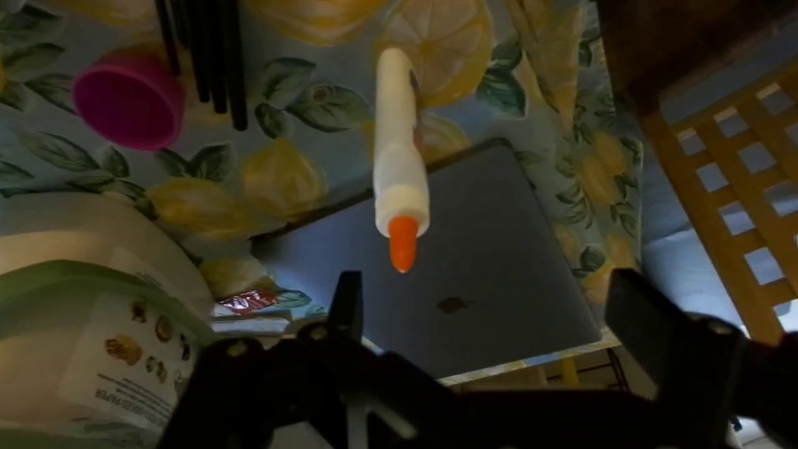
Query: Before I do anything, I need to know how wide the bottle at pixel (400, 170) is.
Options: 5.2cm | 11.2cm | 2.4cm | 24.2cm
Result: 2.4cm
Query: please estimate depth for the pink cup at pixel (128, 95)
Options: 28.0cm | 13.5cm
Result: 28.0cm
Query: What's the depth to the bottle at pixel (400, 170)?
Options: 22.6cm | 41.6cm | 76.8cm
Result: 22.6cm
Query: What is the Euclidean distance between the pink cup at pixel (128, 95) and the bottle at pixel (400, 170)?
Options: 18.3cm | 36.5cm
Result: 18.3cm
